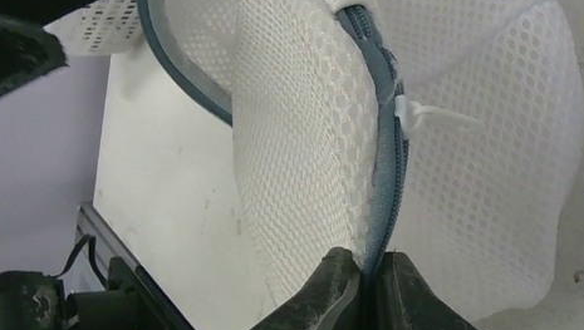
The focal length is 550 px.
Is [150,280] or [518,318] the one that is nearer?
[518,318]

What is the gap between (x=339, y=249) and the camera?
0.138m

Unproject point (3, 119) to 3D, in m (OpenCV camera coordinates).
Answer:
(-0.362, -0.056, 0.758)

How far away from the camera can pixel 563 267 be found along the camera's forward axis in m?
0.194

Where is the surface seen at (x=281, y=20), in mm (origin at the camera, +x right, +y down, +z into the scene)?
(-2, -39, 152)

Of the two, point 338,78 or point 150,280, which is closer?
point 338,78

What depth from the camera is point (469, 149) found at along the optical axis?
0.481ft

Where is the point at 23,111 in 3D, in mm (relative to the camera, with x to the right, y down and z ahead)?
(-342, -68, 767)

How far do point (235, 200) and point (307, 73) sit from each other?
296 mm

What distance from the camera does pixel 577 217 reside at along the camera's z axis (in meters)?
0.191

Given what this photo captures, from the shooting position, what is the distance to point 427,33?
0.498ft

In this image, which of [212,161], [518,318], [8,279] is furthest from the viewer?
[8,279]

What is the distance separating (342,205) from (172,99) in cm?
45.3

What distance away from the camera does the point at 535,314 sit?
202 millimetres

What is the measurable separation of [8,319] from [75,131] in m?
0.356

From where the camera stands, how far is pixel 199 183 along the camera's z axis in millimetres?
494

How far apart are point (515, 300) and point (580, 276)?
0.161 feet

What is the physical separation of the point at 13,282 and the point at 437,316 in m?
0.516

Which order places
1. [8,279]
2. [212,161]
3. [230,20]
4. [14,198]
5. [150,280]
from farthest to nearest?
1. [14,198]
2. [150,280]
3. [8,279]
4. [212,161]
5. [230,20]

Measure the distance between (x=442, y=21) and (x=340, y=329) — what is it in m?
0.096

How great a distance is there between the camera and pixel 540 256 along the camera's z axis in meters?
0.154

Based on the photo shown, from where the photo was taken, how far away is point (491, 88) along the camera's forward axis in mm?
148

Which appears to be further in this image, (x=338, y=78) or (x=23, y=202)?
(x=23, y=202)
